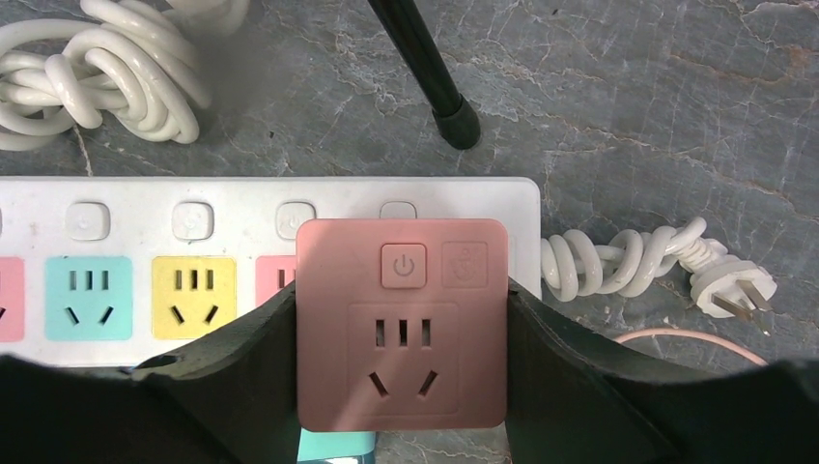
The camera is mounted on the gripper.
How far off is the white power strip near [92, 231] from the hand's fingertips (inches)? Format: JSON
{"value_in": 5.1}
